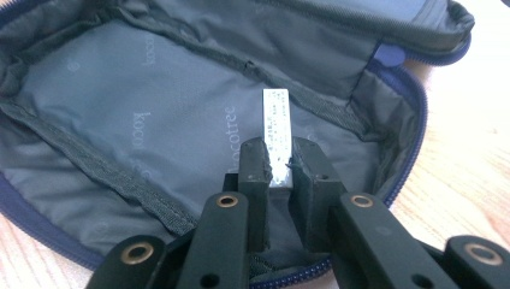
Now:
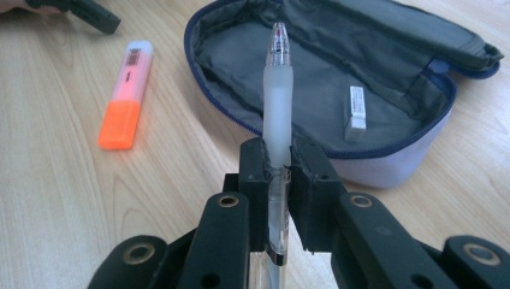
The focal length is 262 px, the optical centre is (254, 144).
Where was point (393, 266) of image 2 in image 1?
on the gripper
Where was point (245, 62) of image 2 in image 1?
[97, 93]
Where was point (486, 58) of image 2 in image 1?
[459, 31]
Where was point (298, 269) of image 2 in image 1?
out of view
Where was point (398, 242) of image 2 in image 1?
on the gripper
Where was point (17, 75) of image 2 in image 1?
out of view
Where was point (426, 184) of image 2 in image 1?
hidden
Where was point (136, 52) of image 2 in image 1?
out of view
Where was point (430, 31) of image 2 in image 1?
out of view
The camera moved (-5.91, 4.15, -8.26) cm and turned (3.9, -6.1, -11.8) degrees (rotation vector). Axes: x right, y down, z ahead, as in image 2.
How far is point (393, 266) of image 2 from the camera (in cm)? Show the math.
Same point in image 1: it moves with the camera, so can't triangulate
Depth ≈ 4.9 cm
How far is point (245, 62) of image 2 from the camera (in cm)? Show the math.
Same point in image 1: (97, 93)
Lens distortion: small
Without the rotation = (97, 93) rotated by (-3.9, 6.1, 11.8) degrees = (145, 87)
Disparity in x = 145 - 245 = -100 px
Pixels from centre = 145 - 254 = -109 px
Depth = (focal length × move right - pixels from centre × move ahead) / disparity = (262 × (-5.91) - (-109) × (-8.26)) / (-100) = (-1548.42 - 900.34) / (-100) = -2448.76 / (-100) = 24.5 cm
